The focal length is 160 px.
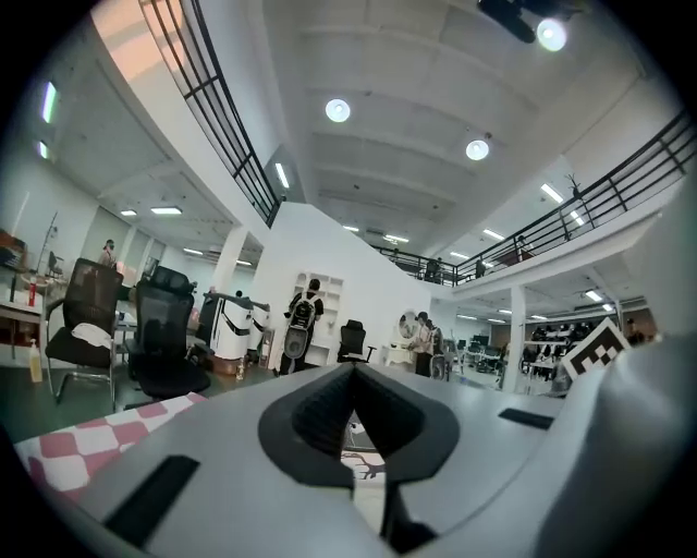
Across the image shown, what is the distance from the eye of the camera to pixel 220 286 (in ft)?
7.621

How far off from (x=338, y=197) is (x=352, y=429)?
7098 mm

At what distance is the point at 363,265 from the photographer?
3561mm

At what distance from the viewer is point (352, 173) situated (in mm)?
5194

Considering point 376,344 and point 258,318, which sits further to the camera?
point 376,344

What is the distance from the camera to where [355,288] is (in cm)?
338.3

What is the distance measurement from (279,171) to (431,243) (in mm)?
6753

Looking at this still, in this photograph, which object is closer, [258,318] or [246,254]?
[258,318]

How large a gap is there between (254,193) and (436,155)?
16.618ft

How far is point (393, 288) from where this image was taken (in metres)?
3.550

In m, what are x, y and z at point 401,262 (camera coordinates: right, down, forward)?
(1.700, -0.692, 5.486)

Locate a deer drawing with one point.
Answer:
(366, 463)

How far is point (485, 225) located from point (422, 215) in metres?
2.474

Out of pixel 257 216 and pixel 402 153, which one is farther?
pixel 402 153

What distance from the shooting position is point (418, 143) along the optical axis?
3691mm

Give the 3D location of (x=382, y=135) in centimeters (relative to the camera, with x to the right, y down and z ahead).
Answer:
(88.6, -417.8, 373.8)

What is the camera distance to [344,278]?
3.404 meters

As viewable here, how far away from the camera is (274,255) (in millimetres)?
3433
